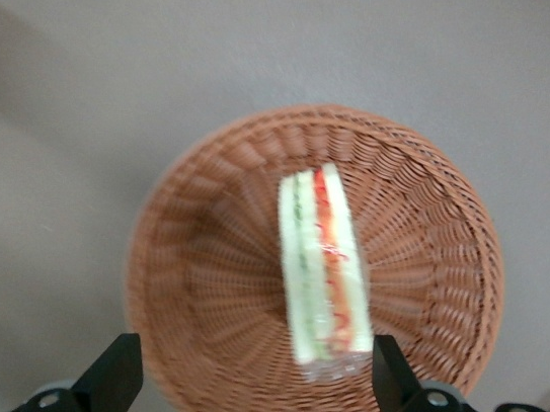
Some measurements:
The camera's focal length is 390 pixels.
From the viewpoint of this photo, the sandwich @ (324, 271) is 25.2 cm away.
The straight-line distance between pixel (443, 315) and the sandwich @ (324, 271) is 14.4 cm.
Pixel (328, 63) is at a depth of 33.6 cm.
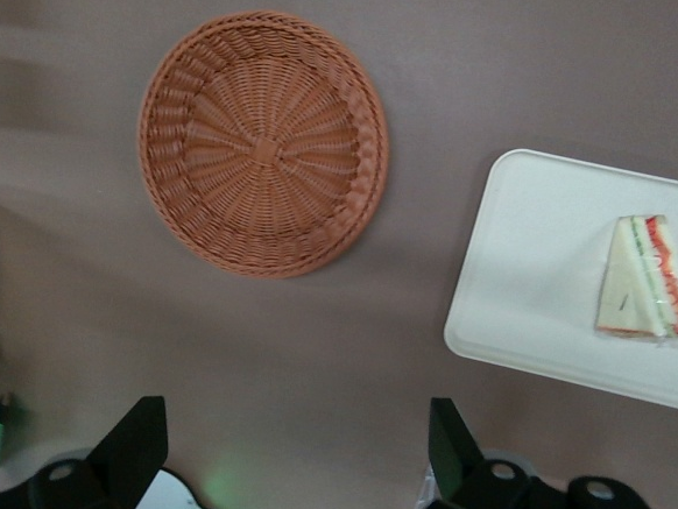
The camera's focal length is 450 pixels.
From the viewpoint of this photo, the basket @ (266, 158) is 55.1 cm away.
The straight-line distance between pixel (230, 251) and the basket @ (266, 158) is 12.2 cm.
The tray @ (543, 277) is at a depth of 55.4 cm.
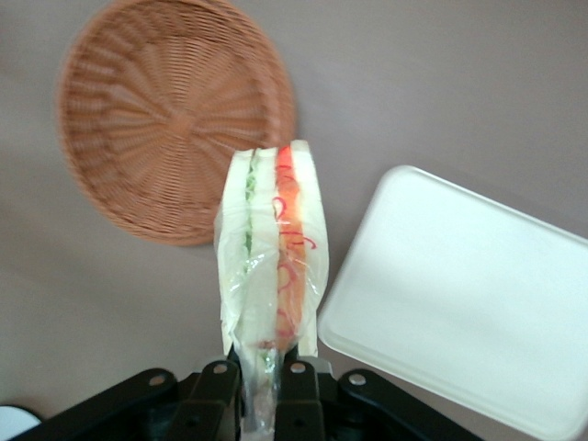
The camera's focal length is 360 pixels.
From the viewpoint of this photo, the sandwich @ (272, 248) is 16.6 cm away.
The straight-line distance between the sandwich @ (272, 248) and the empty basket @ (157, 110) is 37.3 cm.
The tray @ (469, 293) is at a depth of 46.8 cm.
